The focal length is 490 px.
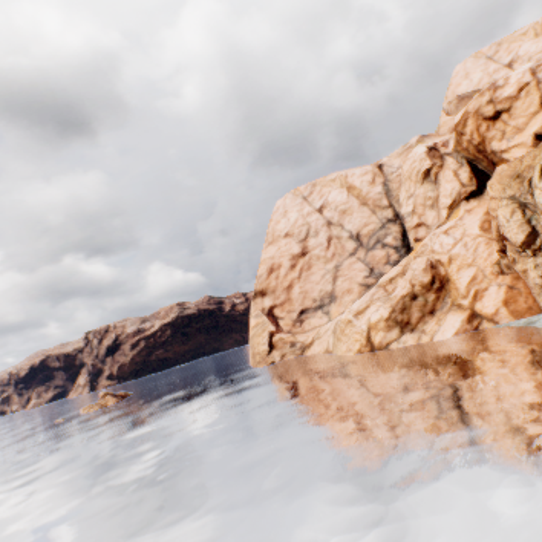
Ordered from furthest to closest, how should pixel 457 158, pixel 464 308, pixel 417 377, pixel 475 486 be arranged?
1. pixel 457 158
2. pixel 464 308
3. pixel 417 377
4. pixel 475 486

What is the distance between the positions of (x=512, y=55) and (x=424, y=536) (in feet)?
273

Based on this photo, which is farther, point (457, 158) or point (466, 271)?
point (457, 158)

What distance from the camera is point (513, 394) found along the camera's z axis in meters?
24.9

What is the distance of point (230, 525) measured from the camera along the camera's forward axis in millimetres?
19922

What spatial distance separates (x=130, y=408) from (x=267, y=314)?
24.8 m

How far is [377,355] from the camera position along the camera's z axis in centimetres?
4938

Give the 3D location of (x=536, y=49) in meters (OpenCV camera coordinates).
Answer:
(41.58, -34.58, 73.71)

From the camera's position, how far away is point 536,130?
157ft

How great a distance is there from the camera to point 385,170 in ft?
258

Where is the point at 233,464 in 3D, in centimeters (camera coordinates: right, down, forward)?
(-204, 1087, 2806)

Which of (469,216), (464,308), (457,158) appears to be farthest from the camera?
(457,158)

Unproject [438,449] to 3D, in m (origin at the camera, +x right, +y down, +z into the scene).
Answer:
(7.22, 7.62, 20.95)

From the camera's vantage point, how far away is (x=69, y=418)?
261 feet

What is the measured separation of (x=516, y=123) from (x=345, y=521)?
51.8 metres

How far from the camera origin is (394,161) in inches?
3087

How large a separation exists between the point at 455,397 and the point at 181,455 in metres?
18.4

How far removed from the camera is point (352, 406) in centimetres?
3251

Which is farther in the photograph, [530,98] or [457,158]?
[457,158]

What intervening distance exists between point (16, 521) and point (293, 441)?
17321 mm

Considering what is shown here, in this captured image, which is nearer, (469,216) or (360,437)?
(360,437)

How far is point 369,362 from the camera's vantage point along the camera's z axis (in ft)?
155

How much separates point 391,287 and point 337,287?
68.0 feet
